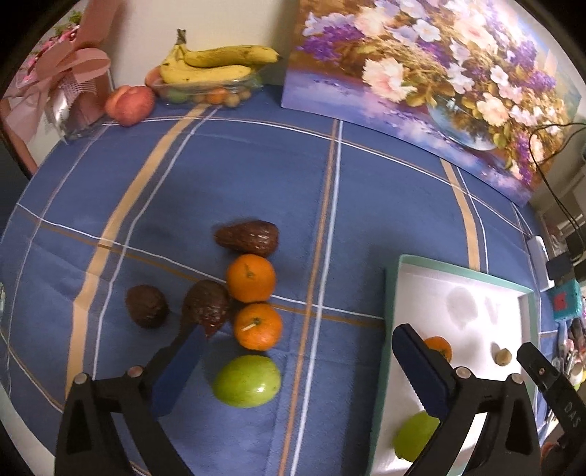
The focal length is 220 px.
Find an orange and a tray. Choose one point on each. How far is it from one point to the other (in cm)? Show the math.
Orange: at (251, 278), depth ~ 16.3 cm
Tray: at (479, 311), depth ~ 20.6 cm
Difference across the image ~ 26.6 cm
Depth difference = 20.6 - 16.3 = 4.3 cm
Total distance = sqrt(difference across the image**2 + depth difference**2) = sqrt(26.6**2 + 4.3**2) = 26.9 cm
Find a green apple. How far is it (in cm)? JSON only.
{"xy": [249, 382], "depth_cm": 13.0}
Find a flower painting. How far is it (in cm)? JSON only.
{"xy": [432, 88], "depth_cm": 22.8}
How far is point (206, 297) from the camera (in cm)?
15.2
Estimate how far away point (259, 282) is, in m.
0.164
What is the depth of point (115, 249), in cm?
18.0
